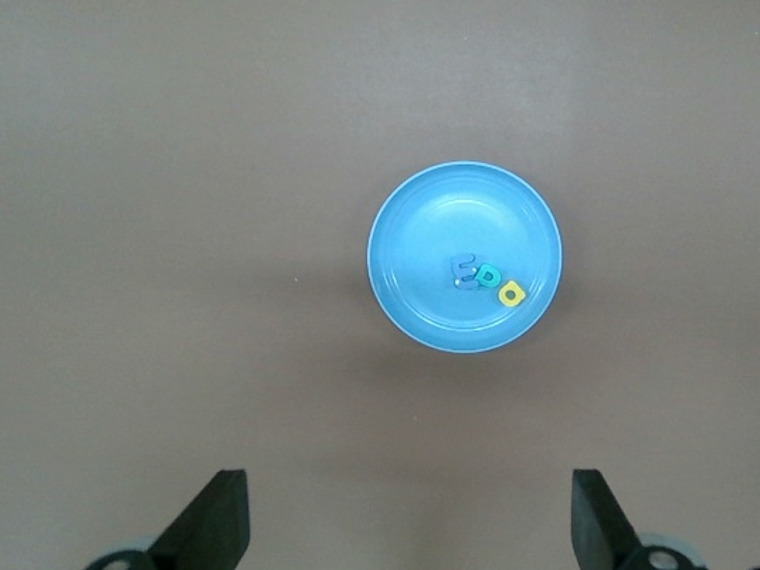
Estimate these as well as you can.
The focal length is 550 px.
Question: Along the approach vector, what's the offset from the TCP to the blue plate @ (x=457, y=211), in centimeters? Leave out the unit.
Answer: 41

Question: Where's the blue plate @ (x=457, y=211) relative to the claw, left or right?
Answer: right

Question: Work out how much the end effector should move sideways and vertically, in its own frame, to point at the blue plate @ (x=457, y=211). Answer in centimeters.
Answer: right 2 and up 9

